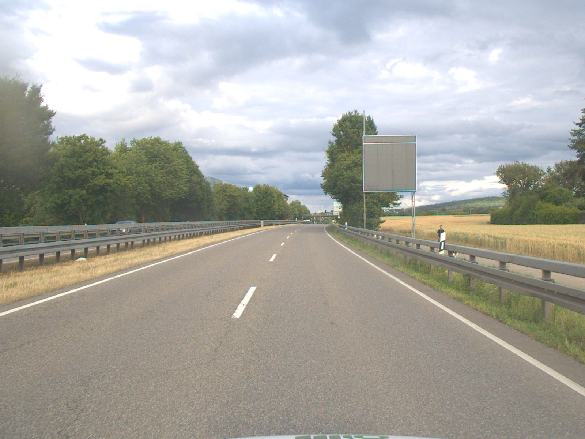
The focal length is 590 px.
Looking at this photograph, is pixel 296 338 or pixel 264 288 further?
pixel 264 288

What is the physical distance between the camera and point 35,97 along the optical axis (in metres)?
42.7

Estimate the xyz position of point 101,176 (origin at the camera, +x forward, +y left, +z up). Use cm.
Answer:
(5917, 1891, 408)

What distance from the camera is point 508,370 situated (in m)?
5.94

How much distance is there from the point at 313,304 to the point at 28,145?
36.4 meters

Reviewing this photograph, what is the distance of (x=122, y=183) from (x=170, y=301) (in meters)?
51.8

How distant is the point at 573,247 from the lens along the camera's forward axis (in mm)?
28736

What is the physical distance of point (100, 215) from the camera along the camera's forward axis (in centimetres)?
7504

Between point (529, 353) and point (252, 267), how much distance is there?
11828mm

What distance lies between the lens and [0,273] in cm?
1633

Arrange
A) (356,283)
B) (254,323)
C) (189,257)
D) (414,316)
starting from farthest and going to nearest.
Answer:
(189,257), (356,283), (414,316), (254,323)

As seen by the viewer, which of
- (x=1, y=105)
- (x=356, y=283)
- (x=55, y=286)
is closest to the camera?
(x=55, y=286)

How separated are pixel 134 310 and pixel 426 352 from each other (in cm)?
506

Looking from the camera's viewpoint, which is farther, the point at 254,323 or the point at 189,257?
the point at 189,257

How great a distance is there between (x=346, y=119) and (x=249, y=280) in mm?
53924

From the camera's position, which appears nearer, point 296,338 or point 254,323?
point 296,338

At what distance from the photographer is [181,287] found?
12700 millimetres

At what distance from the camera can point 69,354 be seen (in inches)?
257

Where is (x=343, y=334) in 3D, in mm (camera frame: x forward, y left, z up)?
(7845, -680, -1452)

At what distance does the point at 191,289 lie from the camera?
1240 centimetres

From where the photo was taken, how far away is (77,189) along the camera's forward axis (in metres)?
59.7

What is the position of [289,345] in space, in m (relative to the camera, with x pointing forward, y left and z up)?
(7.05, 0.04, -1.44)

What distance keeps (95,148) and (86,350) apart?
56.1 m
